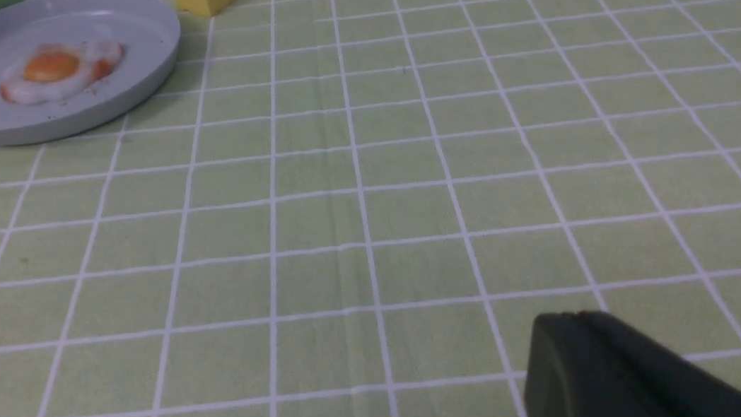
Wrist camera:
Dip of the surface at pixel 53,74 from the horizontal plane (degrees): 8°
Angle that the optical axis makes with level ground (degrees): 44°
